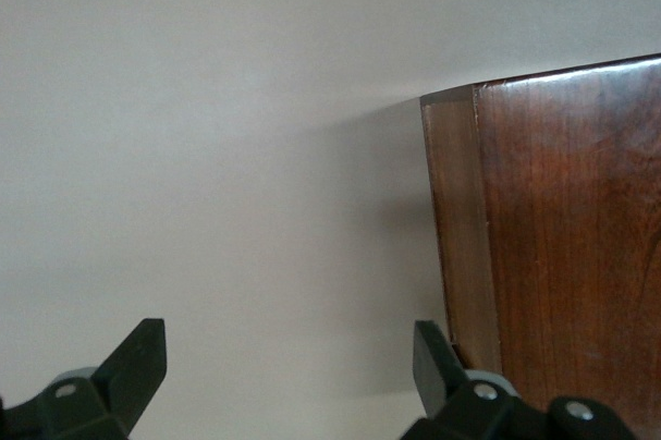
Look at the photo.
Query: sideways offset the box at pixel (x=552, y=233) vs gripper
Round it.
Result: 8 in right.
